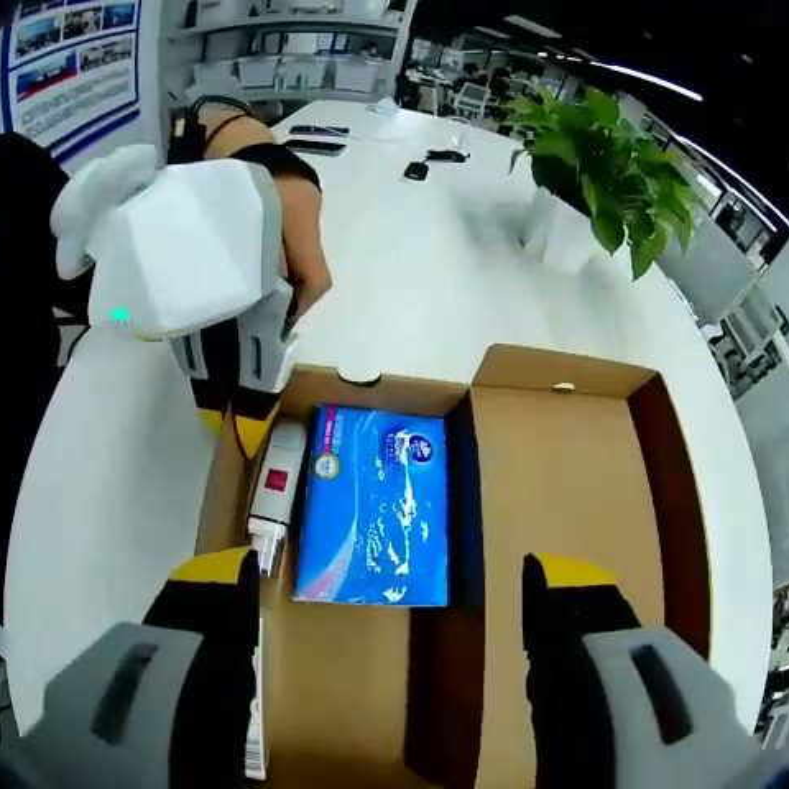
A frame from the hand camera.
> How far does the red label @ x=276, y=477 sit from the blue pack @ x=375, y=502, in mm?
75 mm or so.
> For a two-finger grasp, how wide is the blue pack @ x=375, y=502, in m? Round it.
Approximately 0.09 m.
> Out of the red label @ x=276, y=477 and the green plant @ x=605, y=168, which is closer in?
The red label.
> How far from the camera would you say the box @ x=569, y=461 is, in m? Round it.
Around 0.21 m.
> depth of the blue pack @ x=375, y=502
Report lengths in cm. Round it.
It's roughly 22 cm from the lens.
